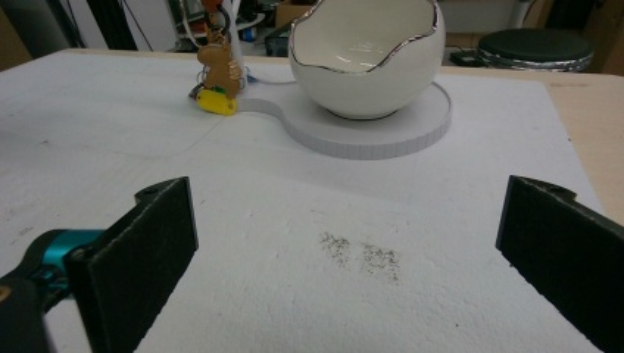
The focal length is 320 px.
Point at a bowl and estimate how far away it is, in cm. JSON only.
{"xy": [368, 56], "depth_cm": 32.5}
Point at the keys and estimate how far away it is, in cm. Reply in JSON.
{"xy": [215, 78], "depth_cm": 33.1}
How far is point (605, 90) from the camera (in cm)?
36.8
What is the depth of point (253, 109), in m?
0.350
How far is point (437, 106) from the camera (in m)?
0.308
